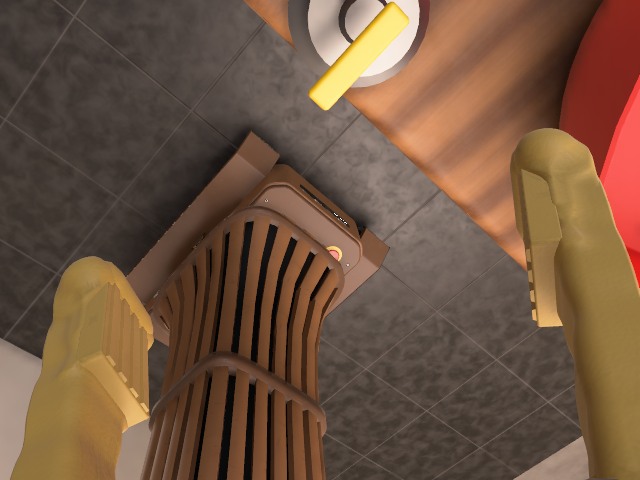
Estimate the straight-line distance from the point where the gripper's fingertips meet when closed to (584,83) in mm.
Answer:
278

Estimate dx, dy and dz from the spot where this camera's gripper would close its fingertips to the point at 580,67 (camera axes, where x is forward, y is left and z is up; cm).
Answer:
(21.9, -18.0, 11.9)

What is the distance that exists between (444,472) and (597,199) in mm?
2070

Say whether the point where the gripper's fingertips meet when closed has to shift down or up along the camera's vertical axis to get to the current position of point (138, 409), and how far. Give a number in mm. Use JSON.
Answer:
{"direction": "down", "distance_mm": 37}

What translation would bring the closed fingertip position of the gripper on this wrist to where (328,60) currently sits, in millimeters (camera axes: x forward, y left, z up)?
(215, -7, 122)

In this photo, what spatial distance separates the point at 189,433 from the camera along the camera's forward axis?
28.09 inches

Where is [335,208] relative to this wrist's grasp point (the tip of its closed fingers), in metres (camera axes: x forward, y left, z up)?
(1.108, -0.039, 0.076)

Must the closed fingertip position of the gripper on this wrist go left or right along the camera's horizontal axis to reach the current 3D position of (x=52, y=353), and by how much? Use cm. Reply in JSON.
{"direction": "left", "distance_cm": 5.7}

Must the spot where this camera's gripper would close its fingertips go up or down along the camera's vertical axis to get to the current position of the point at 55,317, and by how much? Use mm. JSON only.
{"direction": "down", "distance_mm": 18}

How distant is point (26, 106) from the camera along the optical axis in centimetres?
117.5

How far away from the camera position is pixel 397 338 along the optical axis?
5.215 feet

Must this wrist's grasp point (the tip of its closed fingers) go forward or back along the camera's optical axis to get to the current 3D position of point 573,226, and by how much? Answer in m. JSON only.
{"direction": "back", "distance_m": 0.042}

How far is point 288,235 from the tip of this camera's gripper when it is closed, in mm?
989

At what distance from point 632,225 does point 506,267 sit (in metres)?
1.062

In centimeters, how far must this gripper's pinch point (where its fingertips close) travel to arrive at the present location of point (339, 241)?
104.4

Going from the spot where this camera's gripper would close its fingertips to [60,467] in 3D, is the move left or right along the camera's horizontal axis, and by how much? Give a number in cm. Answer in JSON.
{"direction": "left", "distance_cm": 4.1}

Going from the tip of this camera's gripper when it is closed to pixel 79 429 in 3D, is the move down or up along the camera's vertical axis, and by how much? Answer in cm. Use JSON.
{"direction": "down", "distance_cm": 3.4}

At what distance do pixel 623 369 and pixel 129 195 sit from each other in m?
1.342

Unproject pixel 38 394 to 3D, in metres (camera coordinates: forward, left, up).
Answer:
(0.100, 0.055, -0.030)

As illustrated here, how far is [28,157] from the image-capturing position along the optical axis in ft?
4.047
